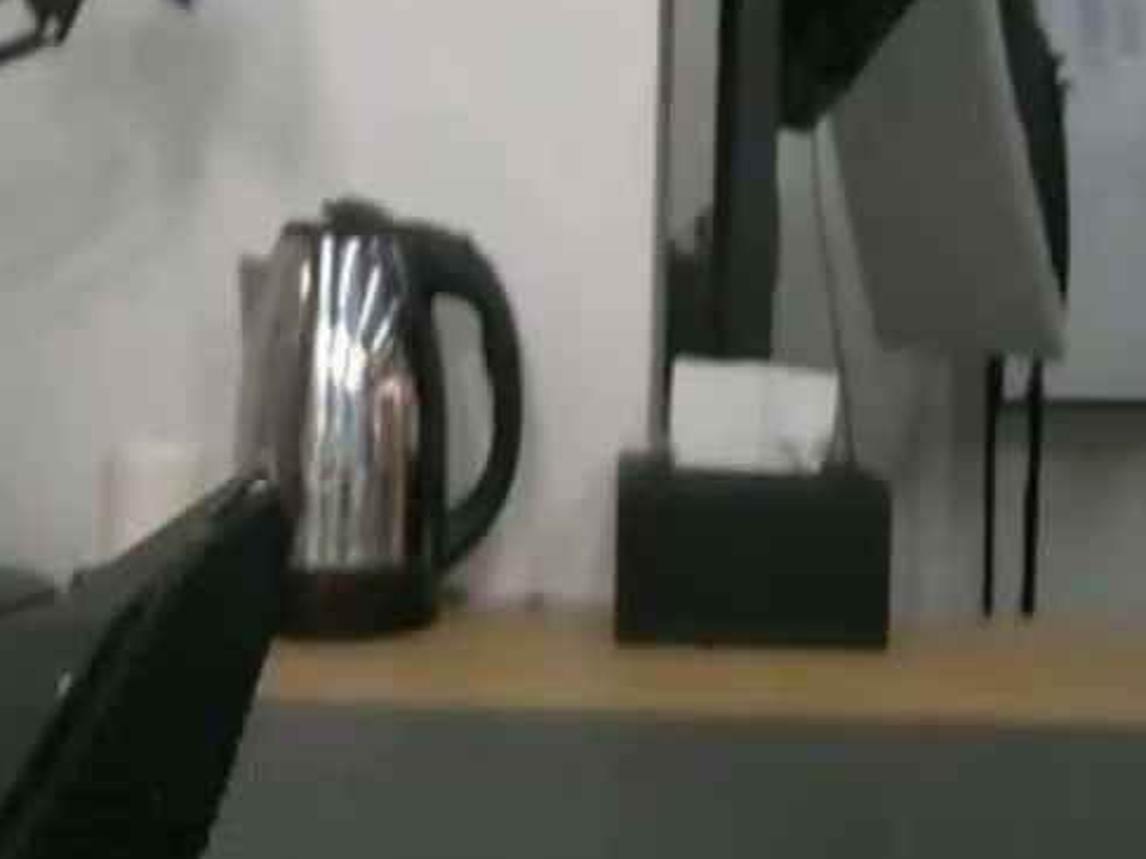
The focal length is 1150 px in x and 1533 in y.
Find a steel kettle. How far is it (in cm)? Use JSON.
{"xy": [347, 363], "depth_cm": 77.9}
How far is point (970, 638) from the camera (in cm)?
87.3
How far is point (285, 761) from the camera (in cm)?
57.0
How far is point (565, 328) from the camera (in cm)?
91.7
